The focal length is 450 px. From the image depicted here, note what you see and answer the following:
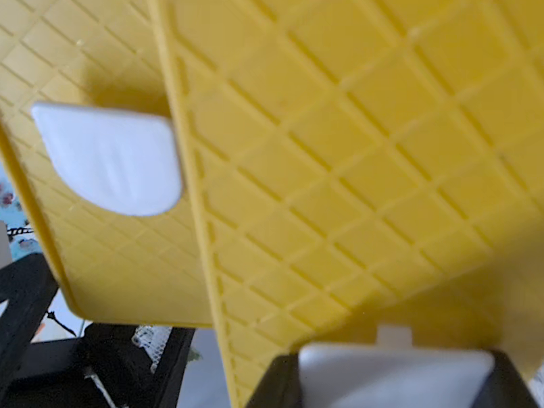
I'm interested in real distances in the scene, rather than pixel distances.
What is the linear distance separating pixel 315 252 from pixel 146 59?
0.222 feet

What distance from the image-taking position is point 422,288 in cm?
8.1

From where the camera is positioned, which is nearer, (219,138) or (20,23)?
(219,138)

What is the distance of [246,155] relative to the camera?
0.07 metres

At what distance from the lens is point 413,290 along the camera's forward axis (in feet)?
0.27

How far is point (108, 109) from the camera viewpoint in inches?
4.80

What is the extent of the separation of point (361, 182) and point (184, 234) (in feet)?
0.34

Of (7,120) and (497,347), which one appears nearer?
(497,347)

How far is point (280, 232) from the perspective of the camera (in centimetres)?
7.6

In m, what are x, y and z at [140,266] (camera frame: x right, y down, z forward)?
(-0.043, 0.019, 0.180)

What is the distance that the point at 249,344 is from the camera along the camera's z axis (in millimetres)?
98

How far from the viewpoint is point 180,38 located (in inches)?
2.22

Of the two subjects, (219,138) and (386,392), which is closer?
(219,138)

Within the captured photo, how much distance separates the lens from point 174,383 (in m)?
0.27

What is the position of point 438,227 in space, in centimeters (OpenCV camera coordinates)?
(2.7, 0.4, 7.1)

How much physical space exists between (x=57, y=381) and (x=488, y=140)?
0.27 metres

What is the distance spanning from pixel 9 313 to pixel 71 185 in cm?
7.0

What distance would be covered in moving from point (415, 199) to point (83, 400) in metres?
0.26

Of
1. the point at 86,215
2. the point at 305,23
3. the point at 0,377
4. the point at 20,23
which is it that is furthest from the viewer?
the point at 0,377

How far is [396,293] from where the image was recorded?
0.270 feet

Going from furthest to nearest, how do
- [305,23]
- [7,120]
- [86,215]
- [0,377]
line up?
[0,377] > [86,215] > [7,120] > [305,23]

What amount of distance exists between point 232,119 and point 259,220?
0.02 metres

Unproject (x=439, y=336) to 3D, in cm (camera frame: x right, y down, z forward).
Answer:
(3.4, 2.4, 9.0)
